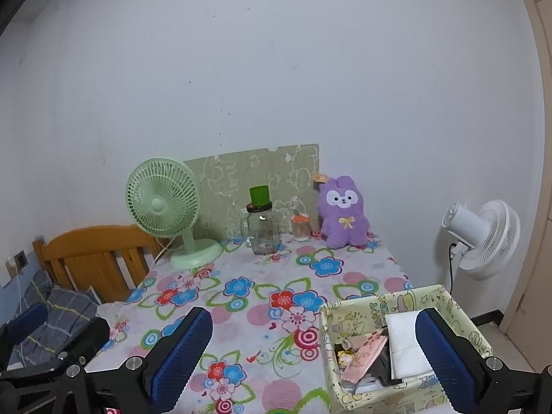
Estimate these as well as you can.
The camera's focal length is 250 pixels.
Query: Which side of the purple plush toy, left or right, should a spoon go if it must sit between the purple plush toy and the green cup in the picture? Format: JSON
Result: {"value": "left"}
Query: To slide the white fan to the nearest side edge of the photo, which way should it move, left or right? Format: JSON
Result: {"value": "right"}
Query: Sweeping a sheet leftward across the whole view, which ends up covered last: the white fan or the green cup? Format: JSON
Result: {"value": "the green cup"}
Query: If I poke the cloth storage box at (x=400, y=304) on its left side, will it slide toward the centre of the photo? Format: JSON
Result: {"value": "no"}
